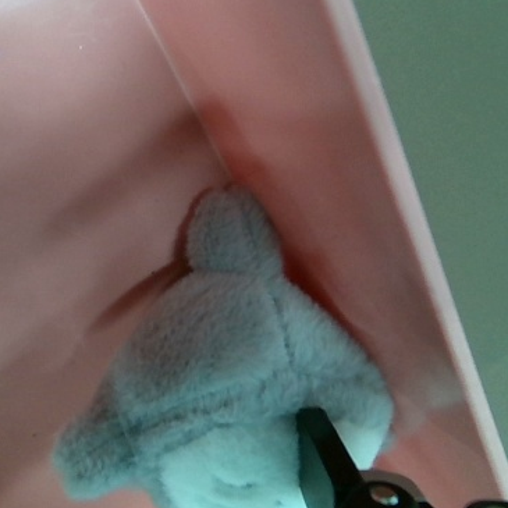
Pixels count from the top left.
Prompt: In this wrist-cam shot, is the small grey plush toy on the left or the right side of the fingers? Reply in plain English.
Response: Right, no doubt.

